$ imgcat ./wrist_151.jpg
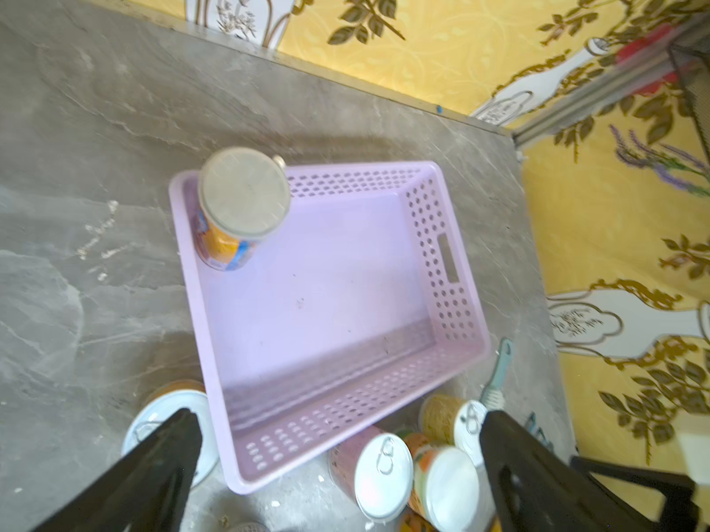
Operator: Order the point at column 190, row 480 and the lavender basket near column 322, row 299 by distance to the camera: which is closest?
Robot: point at column 190, row 480
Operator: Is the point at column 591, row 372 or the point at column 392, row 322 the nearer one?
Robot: point at column 392, row 322
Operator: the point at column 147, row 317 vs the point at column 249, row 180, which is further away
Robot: point at column 147, row 317
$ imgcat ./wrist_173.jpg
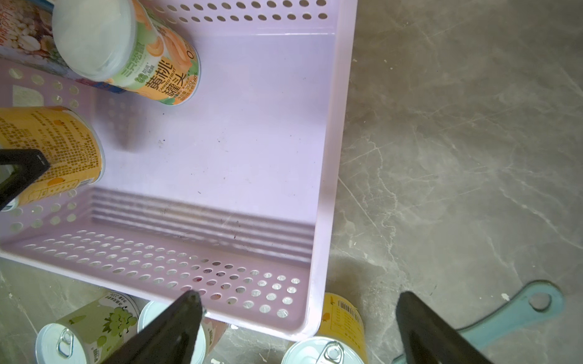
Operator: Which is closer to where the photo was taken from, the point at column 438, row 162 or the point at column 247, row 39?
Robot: point at column 438, row 162
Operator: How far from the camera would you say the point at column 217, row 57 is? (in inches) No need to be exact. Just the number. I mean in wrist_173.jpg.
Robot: 10
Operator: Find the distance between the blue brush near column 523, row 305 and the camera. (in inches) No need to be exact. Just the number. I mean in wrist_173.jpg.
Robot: 7
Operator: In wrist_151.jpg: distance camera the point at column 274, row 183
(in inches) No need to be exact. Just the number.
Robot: 9
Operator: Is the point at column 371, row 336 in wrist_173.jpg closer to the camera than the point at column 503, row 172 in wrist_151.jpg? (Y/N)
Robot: Y
